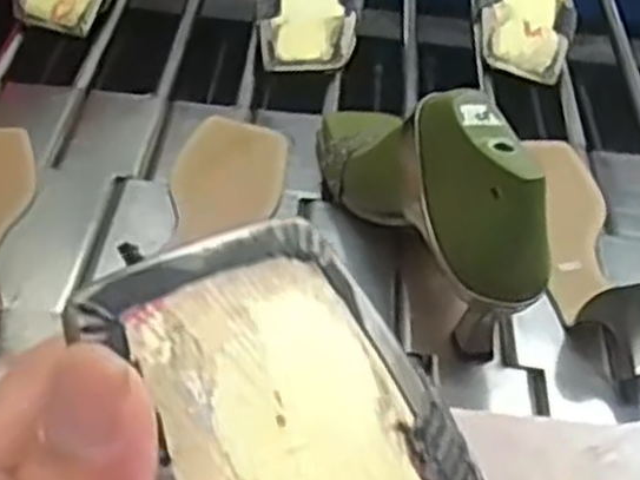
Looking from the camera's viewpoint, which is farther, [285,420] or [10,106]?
[10,106]

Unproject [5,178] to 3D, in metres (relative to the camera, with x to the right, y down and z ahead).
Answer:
(-0.209, -0.041, 0.608)

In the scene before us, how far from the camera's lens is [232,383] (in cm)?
18.3

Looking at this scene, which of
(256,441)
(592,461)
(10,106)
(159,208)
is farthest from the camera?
(10,106)

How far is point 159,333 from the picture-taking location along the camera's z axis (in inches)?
6.99

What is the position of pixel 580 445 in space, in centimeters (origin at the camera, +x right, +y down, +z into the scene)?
(12.2, 9.6, 44.1)

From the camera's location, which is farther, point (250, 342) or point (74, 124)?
point (74, 124)

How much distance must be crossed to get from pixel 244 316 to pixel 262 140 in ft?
1.601

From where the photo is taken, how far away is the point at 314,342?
19.7 centimetres

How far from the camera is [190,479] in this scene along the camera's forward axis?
174 millimetres

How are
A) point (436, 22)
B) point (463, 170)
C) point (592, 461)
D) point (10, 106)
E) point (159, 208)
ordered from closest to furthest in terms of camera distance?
point (592, 461) < point (463, 170) < point (159, 208) < point (10, 106) < point (436, 22)

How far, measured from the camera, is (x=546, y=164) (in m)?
0.695

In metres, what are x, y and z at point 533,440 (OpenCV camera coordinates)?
(0.099, 0.093, 0.434)

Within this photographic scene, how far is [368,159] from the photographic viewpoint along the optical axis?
0.586m

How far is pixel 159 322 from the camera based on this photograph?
178 mm

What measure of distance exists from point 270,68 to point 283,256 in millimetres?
546

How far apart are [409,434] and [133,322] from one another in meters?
0.069

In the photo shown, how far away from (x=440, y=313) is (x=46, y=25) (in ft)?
1.310

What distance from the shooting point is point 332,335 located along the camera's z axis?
7.92 inches

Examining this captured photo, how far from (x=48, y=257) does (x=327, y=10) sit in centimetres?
31.6

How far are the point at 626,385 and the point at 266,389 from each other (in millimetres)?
388

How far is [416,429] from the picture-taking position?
20.9cm
